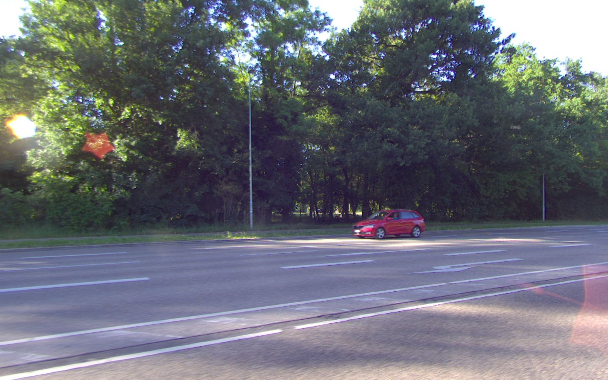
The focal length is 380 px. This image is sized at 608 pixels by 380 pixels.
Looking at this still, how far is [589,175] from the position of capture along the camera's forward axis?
39361mm

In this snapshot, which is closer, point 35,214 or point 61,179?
point 61,179

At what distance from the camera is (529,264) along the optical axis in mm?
9930

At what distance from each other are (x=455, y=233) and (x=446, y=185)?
44.3ft

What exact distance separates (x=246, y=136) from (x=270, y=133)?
5.84 ft

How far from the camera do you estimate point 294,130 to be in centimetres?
2486

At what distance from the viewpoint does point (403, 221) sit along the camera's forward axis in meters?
20.1

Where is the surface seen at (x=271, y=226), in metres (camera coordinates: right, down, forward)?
(-2.17, 2.37, 25.38)

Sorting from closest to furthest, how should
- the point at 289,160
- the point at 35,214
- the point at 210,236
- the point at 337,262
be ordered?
the point at 337,262, the point at 210,236, the point at 35,214, the point at 289,160

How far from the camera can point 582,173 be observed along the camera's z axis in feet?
131

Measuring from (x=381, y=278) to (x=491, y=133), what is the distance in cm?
2116

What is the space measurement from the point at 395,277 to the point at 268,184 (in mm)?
18857

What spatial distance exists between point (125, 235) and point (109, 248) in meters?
3.45

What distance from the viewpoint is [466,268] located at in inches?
356

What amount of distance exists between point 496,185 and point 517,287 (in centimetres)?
2611

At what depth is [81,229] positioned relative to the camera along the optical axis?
19.8 meters

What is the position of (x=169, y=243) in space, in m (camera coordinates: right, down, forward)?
(-5.87, 2.24, 16.28)

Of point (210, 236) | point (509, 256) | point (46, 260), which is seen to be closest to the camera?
point (46, 260)

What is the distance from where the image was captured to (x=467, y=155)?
1099 inches

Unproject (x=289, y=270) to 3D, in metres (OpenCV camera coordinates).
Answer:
(-0.33, 1.75, 8.46)

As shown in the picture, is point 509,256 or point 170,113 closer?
point 509,256

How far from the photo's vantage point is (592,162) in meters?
41.0
